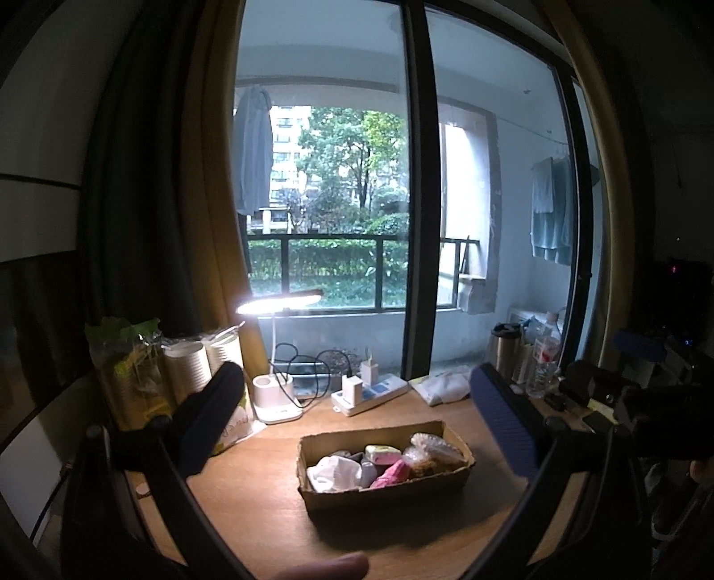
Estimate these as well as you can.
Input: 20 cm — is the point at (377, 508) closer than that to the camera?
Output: No.
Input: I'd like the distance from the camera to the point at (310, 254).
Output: The camera is 75.7 cm from the point at (310, 254).
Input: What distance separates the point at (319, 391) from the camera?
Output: Its depth is about 66.4 cm.
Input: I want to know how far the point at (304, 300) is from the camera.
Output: The point at (304, 300) sits about 46.5 cm away.
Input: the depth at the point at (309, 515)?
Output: That's 29.5 cm.
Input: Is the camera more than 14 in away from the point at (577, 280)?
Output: Yes.
